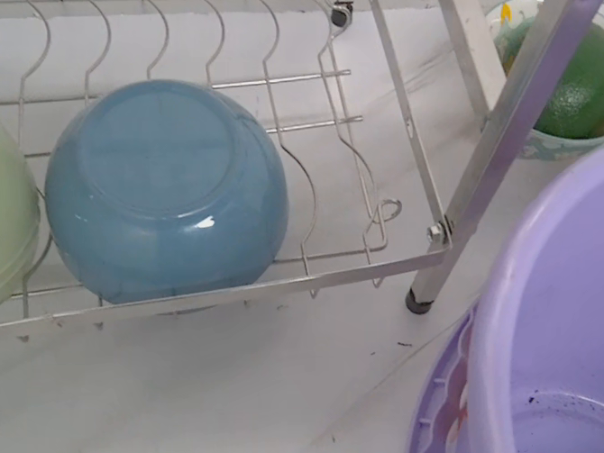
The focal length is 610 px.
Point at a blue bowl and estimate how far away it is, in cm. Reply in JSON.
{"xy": [168, 212], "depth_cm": 25.7}
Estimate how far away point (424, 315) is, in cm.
35.7
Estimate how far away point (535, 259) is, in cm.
17.8
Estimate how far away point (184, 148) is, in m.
0.268
